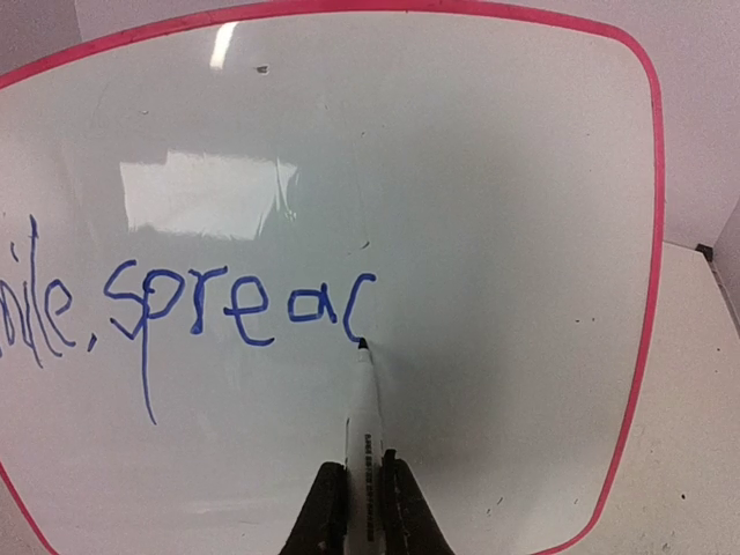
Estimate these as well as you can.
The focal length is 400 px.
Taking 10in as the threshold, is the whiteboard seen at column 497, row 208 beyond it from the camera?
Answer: Nope.
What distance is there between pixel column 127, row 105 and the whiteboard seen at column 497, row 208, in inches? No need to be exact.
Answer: About 5in.
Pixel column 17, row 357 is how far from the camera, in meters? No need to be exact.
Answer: About 0.13m.
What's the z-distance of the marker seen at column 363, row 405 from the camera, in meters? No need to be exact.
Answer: About 0.14m.
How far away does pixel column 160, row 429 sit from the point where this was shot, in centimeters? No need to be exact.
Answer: About 14cm.
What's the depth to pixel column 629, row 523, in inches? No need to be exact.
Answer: About 8in.
